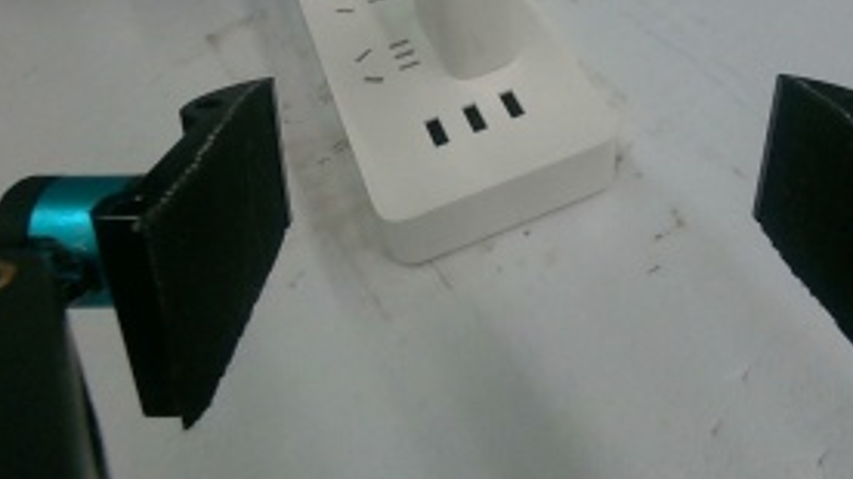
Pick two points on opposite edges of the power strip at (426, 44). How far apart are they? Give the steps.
Actual size ≈ 8.3 cm
Edge pixels: (330, 80), (533, 5)
Size in the image = √((533 − 330)² + (80 − 5)²) = 216 px
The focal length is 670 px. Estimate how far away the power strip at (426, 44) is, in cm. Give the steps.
Distance from the camera = focal length × actual size ÷ size in the image = 670 × 8.3 ÷ 216 = 25.7 cm
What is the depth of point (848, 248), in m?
0.091
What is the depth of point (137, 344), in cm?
7.6
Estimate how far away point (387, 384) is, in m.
0.209
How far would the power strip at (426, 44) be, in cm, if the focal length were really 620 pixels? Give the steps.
Distance from the camera = focal length × actual size ÷ size in the image = 620 × 8.3 ÷ 216 = 23.8 cm
